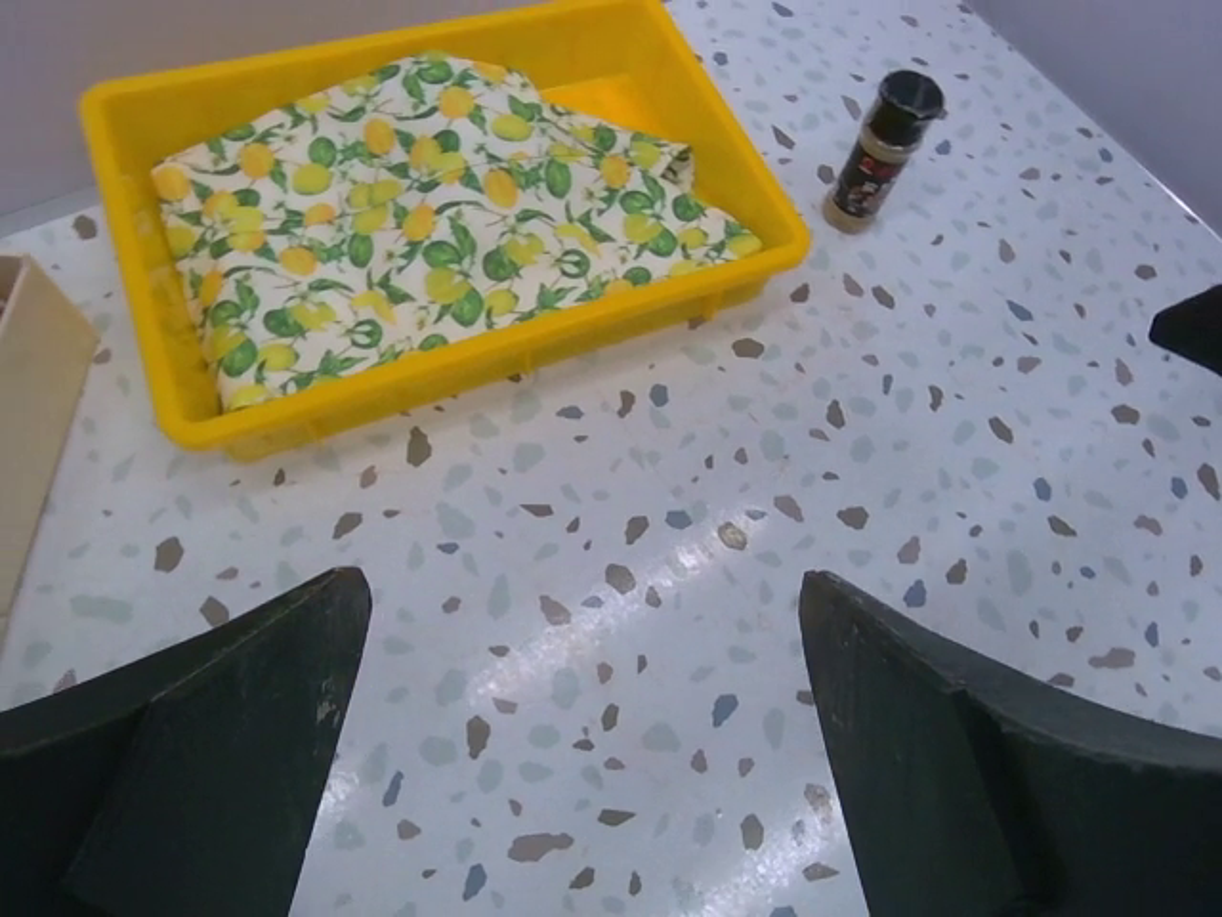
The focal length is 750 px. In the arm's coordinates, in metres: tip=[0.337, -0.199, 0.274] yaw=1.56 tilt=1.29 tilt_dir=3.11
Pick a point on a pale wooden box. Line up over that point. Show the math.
Pale wooden box: at (48, 342)
Going straight down, the gripper lands at: (554, 729)
Error right in the image: about -0.271 m
Error up in the image: about 0.181 m
Image right, in the arm's axes = (cos(yaw), sin(yaw)) = (cos(1.56), sin(1.56)) = (0.011, 1.000)
Image up, in the arm's axes = (-sin(yaw), cos(yaw)) = (-1.000, 0.011)
Move = error right * image right + error up * image up = -0.271 * (0.011, 1.000) + 0.181 * (-1.000, 0.011) = (-0.184, -0.269) m
New position = tip + move = (0.337, -0.199) + (-0.184, -0.269) = (0.153, -0.468) m
Distance to move = sqrt((-0.184)^2 + (-0.269)^2) = 0.326 m
Lined up before moving (within 0.02 m)? 0.326 >= 0.02, so no
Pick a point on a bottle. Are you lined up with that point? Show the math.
Bottle: at (909, 100)
Going straight down, the gripper lands at: (554, 729)
Error right in the image: about 0.196 m
Error up in the image: about 0.348 m
Image right, in the arm's axes = (cos(yaw), sin(yaw)) = (cos(1.56), sin(1.56)) = (0.011, 1.000)
Image up, in the arm's axes = (-sin(yaw), cos(yaw)) = (-1.000, 0.011)
Move = error right * image right + error up * image up = 0.196 * (0.011, 1.000) + 0.348 * (-1.000, 0.011) = (-0.346, 0.200) m
New position = tip + move = (0.337, -0.199) + (-0.346, 0.200) = (-0.009, 0.001) m
Distance to move = sqrt((-0.346)^2 + 0.200^2) = 0.400 m
Lined up (within 0.02 m)? 0.400 >= 0.02, so no
